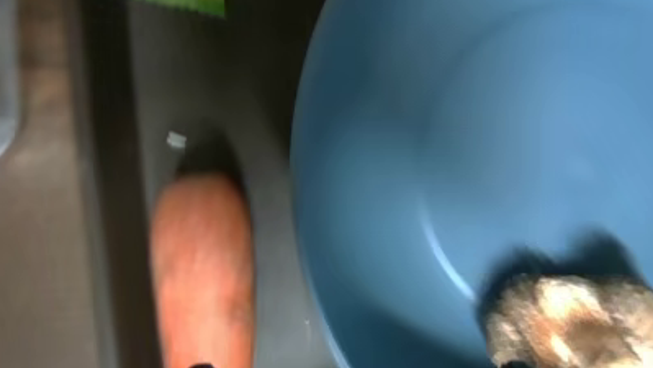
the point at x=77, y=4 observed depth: 6.6 inches
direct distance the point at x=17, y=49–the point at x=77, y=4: 0.9 inches
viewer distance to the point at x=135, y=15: 6.7 inches
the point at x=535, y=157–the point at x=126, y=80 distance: 5.4 inches
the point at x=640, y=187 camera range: 7.3 inches
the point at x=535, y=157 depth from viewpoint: 7.1 inches
